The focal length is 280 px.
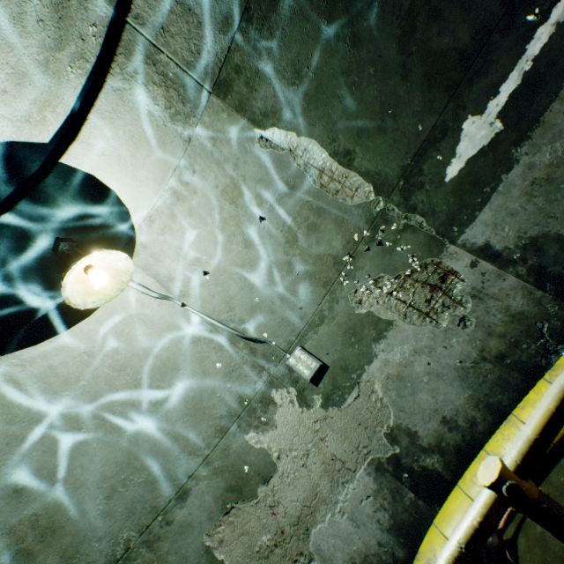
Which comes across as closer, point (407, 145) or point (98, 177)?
point (98, 177)

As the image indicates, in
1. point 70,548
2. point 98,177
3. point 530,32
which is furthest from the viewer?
point 530,32

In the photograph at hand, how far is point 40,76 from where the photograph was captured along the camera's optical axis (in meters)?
1.59

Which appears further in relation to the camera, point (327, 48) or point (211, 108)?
point (327, 48)

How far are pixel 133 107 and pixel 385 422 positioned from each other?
161 inches

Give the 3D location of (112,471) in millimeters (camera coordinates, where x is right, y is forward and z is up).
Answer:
(-1796, 2986, -2011)

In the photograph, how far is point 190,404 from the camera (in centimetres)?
352

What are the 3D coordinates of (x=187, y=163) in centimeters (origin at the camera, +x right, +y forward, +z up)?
(-93, 276, 116)

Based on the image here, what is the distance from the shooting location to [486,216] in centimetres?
325

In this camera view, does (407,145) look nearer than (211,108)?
No

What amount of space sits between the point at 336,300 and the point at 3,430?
11.8 ft

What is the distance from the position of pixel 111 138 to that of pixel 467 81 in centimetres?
370

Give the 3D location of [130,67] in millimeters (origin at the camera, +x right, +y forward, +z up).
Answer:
(-1000, 1866, 1420)

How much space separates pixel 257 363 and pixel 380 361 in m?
1.61

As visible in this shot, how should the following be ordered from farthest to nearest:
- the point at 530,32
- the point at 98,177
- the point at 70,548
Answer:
the point at 530,32, the point at 70,548, the point at 98,177

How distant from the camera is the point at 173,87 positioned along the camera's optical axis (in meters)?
2.16

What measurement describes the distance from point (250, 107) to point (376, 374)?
3.43 metres

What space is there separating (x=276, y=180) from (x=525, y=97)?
281 cm

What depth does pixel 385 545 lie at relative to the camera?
3.13 metres

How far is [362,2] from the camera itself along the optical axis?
2.85m

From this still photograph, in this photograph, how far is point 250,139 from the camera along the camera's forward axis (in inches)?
119

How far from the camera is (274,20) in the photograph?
2.58 m

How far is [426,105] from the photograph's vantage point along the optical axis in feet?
10.7
